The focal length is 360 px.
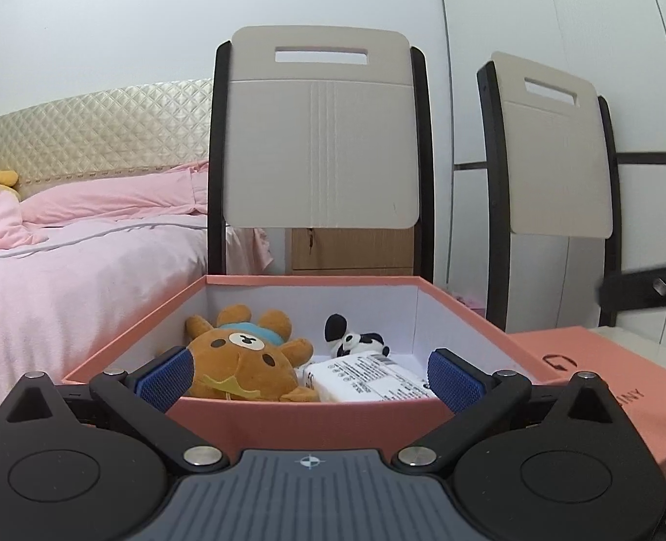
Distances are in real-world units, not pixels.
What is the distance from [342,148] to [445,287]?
1.163 meters

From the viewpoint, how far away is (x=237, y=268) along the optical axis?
0.799m

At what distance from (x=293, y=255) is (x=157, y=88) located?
85.0 cm

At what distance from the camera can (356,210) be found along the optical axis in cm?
53.4

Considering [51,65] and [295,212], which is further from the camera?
[51,65]

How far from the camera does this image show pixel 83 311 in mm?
229

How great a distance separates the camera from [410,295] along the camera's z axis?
1.623 feet

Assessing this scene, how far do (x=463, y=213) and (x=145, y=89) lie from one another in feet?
4.376

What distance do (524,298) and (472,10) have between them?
3.609 ft

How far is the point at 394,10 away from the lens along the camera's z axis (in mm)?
1265

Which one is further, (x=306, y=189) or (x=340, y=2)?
(x=340, y=2)

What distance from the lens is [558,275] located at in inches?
32.93

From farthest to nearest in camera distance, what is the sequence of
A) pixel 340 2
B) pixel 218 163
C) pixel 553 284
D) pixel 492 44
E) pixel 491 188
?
pixel 340 2 → pixel 492 44 → pixel 553 284 → pixel 491 188 → pixel 218 163

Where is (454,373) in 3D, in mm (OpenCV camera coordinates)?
(43, 36, 119)

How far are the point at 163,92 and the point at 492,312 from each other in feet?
4.191

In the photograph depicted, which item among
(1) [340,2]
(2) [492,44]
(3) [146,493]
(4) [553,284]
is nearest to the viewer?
(3) [146,493]

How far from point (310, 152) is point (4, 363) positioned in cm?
47.0

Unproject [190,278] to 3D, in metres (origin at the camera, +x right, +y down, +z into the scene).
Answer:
(-0.189, 0.012, 0.459)

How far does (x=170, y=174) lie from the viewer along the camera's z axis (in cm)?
91.9

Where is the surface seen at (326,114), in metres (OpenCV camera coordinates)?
(-0.007, -0.234, 0.515)

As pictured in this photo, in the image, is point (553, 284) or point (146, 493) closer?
point (146, 493)

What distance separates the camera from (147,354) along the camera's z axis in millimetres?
281

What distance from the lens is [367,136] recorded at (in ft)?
1.718
